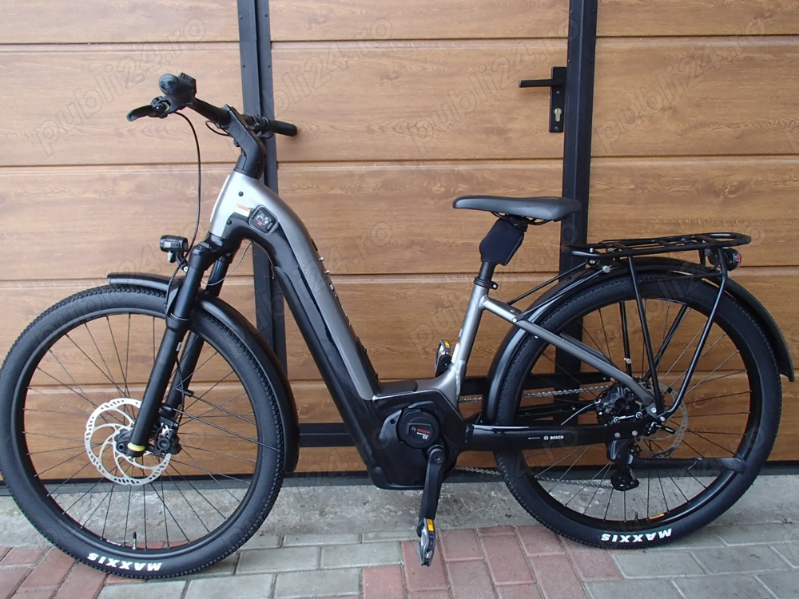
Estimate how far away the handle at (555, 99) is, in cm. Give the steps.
Endpoints: (553, 66), (553, 132)
True size ≈ 17.3 cm
Size in pixels = 132 - 66 = 66 px
Focal length ≈ 650 px
Distance = focal length · true size / size in pixels = 650 · 17.3 / 66 = 170.4 cm
